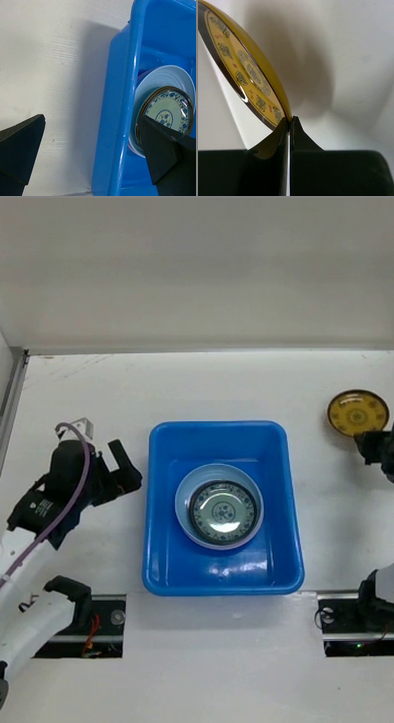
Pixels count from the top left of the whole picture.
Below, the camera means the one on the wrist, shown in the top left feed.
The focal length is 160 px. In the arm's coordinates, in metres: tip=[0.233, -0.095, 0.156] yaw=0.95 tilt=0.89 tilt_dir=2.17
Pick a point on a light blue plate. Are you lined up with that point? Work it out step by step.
Light blue plate: at (164, 79)
Going straight down, the gripper lands at: (64, 103)
Error right in the image ≈ 0.197 m
Error up in the image ≈ 0.044 m
Image right, in the arm's axes = (cos(yaw), sin(yaw)) = (cos(0.95), sin(0.95)) = (0.582, 0.813)
Image up, in the arm's axes = (-sin(yaw), cos(yaw)) = (-0.813, 0.582)
Move = error right × image right + error up × image up = 0.197 × (0.582, 0.813) + 0.044 × (-0.813, 0.582) = (0.079, 0.186) m
Target = tip + move = (0.233, -0.095) + (0.079, 0.186) = (0.312, 0.091) m
Distance to move = √(0.079² + 0.186²) = 0.202 m
Lined up (within 0.02 m)? 0.202 ≥ 0.02, so no
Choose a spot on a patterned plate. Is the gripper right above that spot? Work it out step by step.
Patterned plate: at (169, 112)
Going straight down, the gripper lands at: (64, 103)
Error right in the image ≈ 0.219 m
Error up in the image ≈ -0.026 m
Image right, in the arm's axes = (cos(yaw), sin(yaw)) = (cos(0.95), sin(0.95)) = (0.582, 0.813)
Image up, in the arm's axes = (-sin(yaw), cos(yaw)) = (-0.813, 0.582)
Move = error right × image right + error up × image up = 0.219 × (0.582, 0.813) + (-0.026) × (-0.813, 0.582) = (0.149, 0.163) m
Target = tip + move = (0.233, -0.095) + (0.149, 0.163) = (0.382, 0.068) m
Distance to move = √(0.149² + 0.163²) = 0.221 m
Lined up (within 0.02 m)? 0.221 ≥ 0.02, so no
